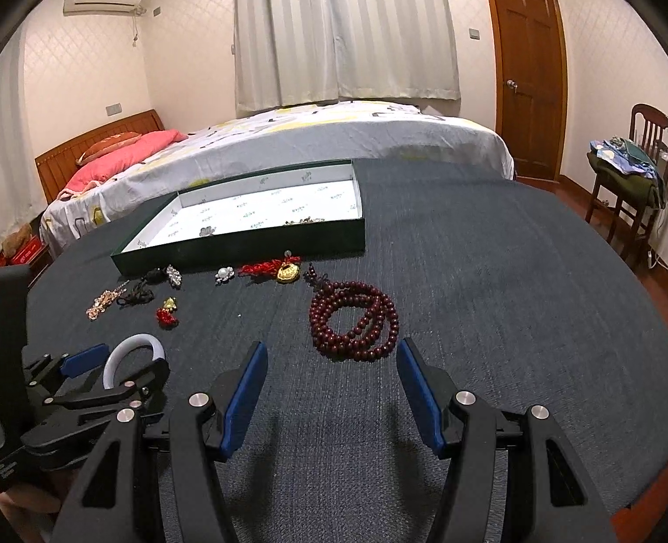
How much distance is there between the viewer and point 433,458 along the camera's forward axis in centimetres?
10.8

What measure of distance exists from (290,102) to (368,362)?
2018 millimetres

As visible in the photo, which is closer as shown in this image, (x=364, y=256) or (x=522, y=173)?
(x=364, y=256)

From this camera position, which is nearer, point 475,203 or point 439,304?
point 439,304

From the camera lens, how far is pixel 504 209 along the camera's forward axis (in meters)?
0.307

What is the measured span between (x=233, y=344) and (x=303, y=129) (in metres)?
0.572

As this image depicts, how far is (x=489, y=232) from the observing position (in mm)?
265

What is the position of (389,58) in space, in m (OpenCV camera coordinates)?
(0.383, -1.488, 1.406)

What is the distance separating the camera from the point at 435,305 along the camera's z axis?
19.4cm

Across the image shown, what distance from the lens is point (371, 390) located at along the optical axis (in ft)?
0.484

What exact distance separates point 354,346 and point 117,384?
0.200m

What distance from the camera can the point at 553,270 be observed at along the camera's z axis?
0.204 meters

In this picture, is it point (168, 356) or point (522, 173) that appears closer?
point (168, 356)

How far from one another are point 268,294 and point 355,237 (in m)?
0.096

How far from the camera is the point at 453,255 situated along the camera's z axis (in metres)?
0.240

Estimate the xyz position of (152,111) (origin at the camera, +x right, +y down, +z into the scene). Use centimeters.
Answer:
(-161.7, -145.1, 167.2)

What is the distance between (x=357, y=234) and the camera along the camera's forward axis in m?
0.249

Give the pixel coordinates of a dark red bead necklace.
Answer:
(355,320)
